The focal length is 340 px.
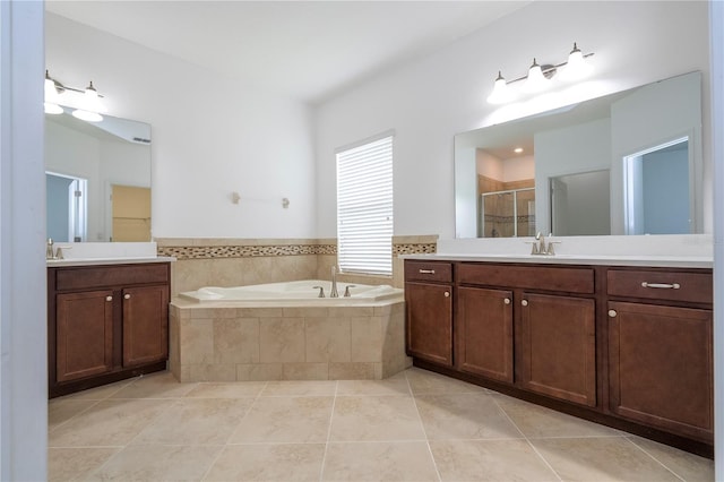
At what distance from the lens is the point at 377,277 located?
355 cm

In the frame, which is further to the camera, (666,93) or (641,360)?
(666,93)

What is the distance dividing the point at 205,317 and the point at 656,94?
3.24 meters

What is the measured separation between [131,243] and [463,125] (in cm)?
296

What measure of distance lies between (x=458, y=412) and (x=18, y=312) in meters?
2.05

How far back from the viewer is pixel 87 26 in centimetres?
269

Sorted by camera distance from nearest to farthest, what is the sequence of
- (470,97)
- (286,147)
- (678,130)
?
(678,130)
(470,97)
(286,147)

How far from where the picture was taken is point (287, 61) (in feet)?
10.5

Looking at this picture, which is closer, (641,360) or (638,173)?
(641,360)

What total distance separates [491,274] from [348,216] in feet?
6.60

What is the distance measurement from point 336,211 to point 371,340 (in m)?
1.89

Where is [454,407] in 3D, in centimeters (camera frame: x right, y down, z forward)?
(55, 100, 205)

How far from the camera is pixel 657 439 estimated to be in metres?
1.68

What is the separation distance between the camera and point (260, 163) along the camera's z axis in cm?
375

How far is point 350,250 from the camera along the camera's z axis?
153 inches

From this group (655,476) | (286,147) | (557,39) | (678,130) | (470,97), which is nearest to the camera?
(655,476)

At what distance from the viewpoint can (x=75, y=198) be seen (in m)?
2.61

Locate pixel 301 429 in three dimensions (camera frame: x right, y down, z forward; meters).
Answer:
(-0.32, 1.00, 1.82)

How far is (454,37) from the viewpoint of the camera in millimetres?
2908

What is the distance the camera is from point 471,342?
7.64 ft

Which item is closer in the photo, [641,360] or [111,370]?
[641,360]

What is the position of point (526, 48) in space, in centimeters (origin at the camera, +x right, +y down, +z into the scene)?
(122, -142, 253)

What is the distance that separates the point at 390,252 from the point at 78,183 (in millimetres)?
2675
